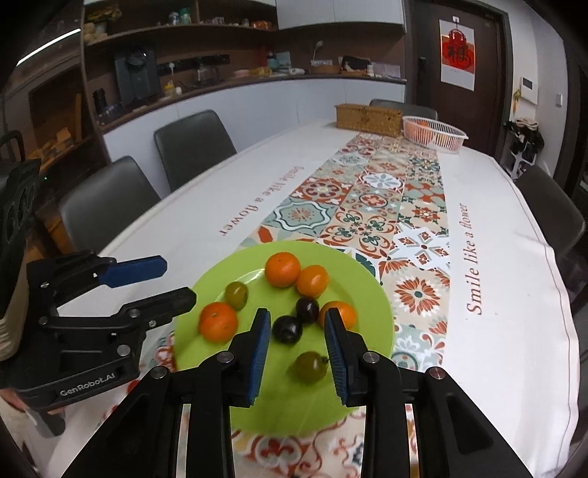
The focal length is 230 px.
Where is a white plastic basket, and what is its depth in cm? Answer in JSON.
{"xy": [429, 133], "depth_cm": 61.1}
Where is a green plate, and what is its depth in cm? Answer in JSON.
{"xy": [289, 407], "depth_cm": 15.3}
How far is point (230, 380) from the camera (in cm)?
6.7
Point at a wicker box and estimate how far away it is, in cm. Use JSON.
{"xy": [376, 120], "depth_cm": 70.1}
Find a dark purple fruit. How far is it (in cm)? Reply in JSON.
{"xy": [286, 329], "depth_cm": 19.5}
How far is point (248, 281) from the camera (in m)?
0.263
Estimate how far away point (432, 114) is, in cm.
80.1
